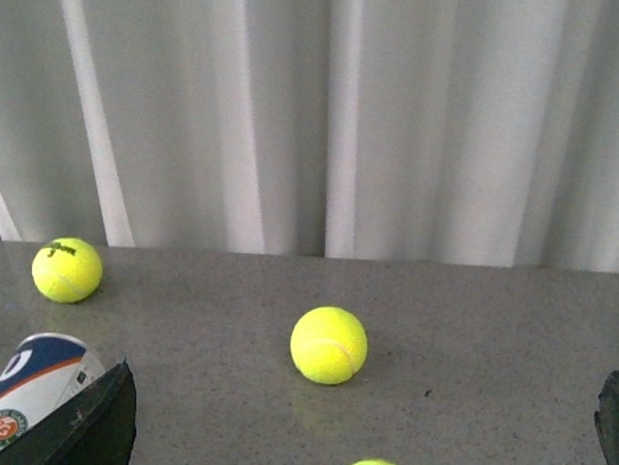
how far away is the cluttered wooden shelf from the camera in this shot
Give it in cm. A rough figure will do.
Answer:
I'd need a view that shows the cluttered wooden shelf, and this one doesn't.
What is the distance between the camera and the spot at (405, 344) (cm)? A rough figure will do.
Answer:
From where the picture was taken, the spot at (405, 344) is about 54cm away.
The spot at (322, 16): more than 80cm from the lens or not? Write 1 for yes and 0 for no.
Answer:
0
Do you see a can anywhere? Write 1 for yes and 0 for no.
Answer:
1
